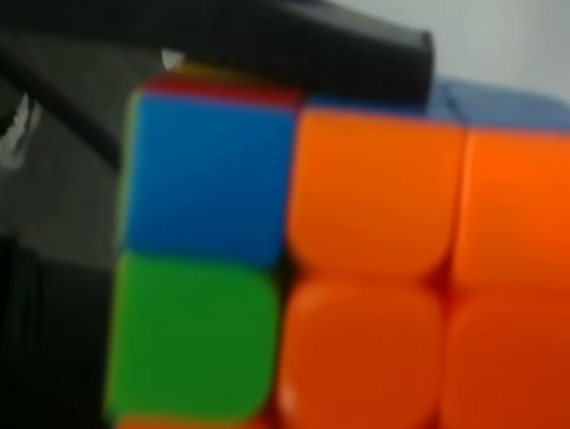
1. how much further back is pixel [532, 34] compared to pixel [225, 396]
13.1 in
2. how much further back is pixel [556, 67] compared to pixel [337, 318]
12.6 in
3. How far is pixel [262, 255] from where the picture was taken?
4.3 in
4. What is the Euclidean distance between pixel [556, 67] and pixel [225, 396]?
13.6 in
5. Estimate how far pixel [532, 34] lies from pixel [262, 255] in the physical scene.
14.2 in
